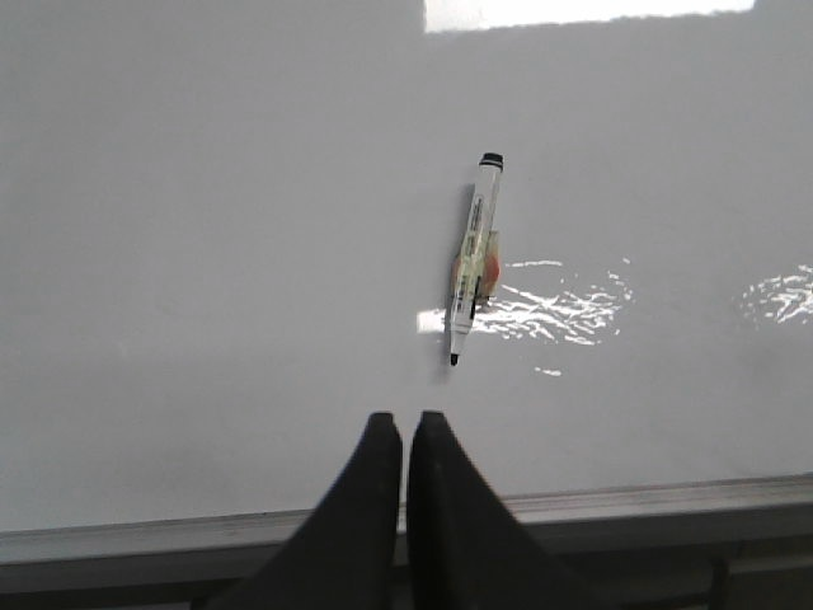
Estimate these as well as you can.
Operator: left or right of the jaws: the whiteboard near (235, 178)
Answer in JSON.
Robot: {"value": "left"}
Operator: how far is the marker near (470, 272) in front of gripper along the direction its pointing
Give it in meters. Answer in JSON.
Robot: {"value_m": 0.266}
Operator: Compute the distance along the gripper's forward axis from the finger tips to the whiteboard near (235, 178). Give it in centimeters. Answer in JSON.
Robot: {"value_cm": 31.3}
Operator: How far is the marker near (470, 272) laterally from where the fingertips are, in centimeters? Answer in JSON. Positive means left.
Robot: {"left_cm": -4.3}
